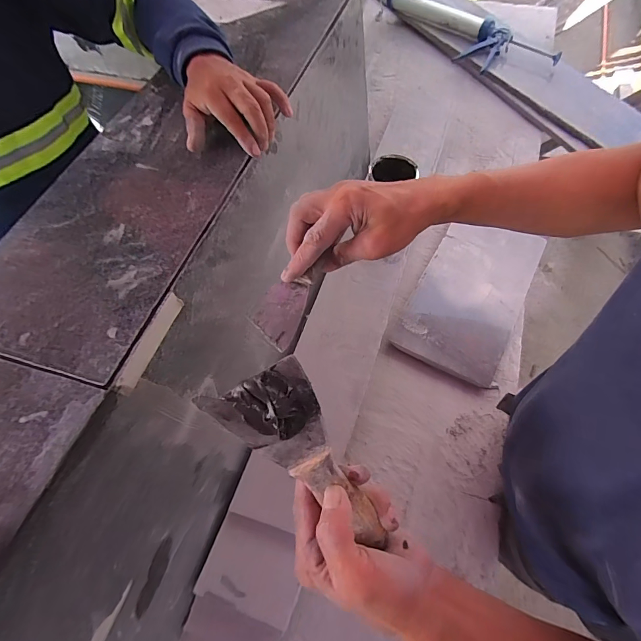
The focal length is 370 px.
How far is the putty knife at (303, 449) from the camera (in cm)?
27.3
